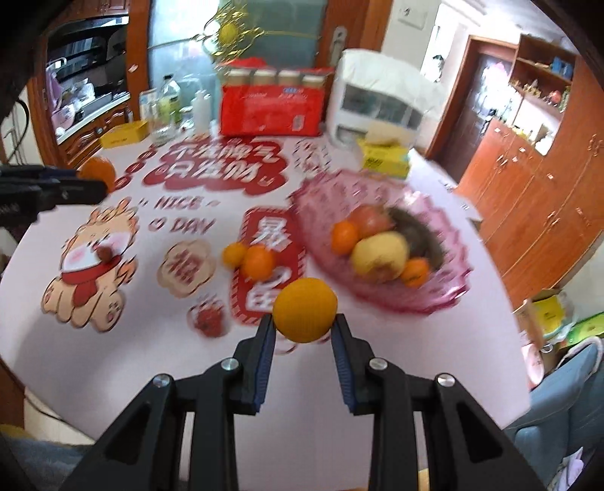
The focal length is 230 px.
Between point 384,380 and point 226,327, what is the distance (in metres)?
0.215

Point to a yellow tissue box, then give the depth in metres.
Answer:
[384,159], 0.489 metres

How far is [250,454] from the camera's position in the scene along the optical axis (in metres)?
0.162

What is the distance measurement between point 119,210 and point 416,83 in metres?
0.743

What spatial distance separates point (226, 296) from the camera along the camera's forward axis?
27.0 centimetres

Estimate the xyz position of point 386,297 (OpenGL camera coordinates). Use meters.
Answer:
(0.101, -0.045, -0.264)

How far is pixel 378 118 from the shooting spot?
0.507 metres

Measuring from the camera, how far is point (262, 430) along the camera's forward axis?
18.1 centimetres

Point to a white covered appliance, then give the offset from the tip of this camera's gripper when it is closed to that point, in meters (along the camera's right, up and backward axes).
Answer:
[377, 98], offset (0.195, 0.458, -0.343)

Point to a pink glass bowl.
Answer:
(313,199)

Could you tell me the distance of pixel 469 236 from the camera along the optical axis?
43.5 cm

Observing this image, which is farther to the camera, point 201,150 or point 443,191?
point 443,191

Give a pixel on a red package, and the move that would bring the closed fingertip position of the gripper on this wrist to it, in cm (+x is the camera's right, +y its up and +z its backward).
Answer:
[270,113], offset (-8.7, 42.7, -39.1)

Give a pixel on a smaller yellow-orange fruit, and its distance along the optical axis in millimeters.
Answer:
(305, 309), 107 millimeters

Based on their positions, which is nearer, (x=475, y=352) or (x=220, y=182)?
(x=475, y=352)

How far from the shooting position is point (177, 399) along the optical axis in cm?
6.1

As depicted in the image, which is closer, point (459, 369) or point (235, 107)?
point (459, 369)

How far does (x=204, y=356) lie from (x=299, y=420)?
0.122 m

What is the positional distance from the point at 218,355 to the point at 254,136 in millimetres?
567

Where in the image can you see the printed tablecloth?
(113,358)

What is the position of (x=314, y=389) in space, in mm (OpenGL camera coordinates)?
(13, -137, -216)

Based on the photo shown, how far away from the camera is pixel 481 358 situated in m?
0.252

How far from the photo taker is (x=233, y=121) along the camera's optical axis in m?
0.514
